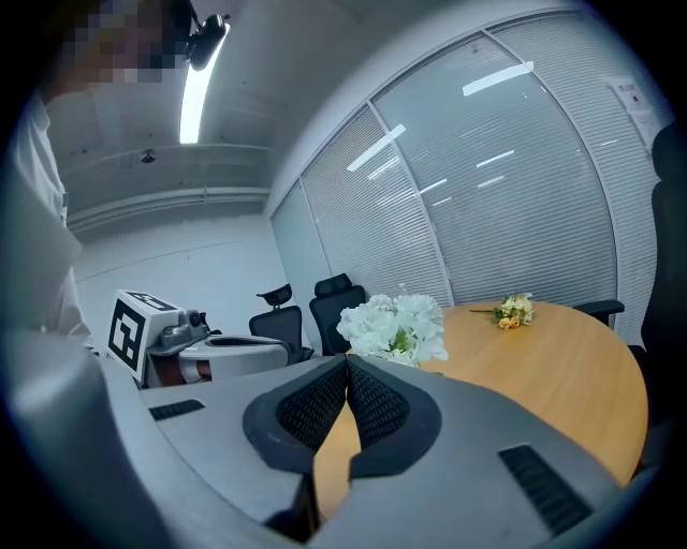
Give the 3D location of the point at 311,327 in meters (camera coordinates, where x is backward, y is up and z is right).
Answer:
(-2.254, -0.779, -0.500)

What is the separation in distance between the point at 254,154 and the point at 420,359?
325.0 centimetres

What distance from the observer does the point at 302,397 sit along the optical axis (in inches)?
2.46

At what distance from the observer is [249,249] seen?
2.268 meters

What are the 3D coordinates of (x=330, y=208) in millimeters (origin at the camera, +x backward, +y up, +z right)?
(-1491, 630, -157)

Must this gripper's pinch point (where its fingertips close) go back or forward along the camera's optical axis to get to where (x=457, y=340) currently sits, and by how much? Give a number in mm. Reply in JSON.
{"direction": "forward", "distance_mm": 401}

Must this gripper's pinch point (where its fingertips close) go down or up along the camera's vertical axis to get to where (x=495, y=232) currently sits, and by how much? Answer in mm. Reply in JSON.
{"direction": "up", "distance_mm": 282}

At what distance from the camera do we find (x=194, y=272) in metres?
1.783

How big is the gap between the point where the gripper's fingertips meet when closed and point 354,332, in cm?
9.9

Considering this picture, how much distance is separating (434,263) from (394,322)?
3.122 ft

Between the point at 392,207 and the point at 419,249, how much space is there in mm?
353

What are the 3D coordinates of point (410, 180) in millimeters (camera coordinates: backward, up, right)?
(-941, 615, 422)

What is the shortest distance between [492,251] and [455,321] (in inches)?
18.29

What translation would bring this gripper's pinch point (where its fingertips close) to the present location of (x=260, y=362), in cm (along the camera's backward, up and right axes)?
(-1.8, -2.7, -7.0)

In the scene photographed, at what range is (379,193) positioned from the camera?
1121 mm

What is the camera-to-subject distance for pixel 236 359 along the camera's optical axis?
11.4cm

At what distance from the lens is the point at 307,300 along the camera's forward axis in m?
2.143

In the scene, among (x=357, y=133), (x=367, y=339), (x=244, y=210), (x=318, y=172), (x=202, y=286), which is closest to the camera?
(x=367, y=339)

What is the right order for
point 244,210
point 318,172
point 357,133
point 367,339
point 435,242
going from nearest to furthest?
point 367,339
point 435,242
point 357,133
point 318,172
point 244,210

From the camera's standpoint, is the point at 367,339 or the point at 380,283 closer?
the point at 367,339

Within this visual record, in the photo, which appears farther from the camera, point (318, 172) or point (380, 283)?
point (318, 172)

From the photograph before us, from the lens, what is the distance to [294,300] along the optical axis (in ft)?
7.926

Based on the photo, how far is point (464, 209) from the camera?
77.6 cm

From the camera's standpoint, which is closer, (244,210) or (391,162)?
(391,162)

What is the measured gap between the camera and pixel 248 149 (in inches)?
77.01

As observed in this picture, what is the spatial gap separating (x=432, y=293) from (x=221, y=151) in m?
3.232

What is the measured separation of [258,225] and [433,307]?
2.835m
